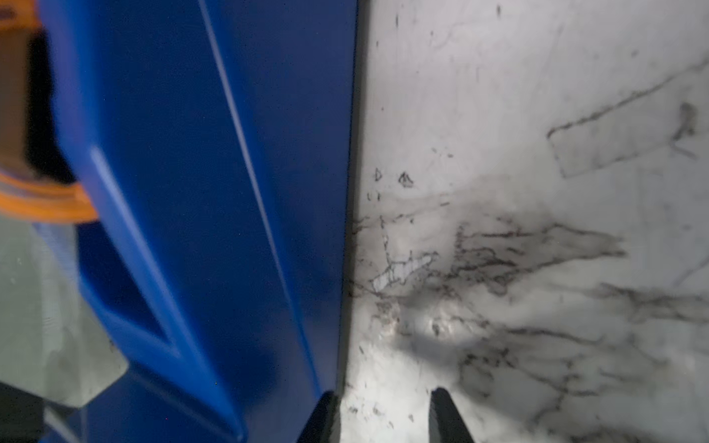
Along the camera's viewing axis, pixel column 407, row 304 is 10.7cm out.
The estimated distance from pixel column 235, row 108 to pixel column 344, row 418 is 11.3cm.
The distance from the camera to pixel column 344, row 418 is 13.1cm.
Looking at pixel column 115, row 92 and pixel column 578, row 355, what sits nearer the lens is pixel column 115, row 92.
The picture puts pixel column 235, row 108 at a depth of 6.9cm.
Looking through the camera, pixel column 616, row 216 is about 7.4cm away.
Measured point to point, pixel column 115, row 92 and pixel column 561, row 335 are 10.7cm apart.
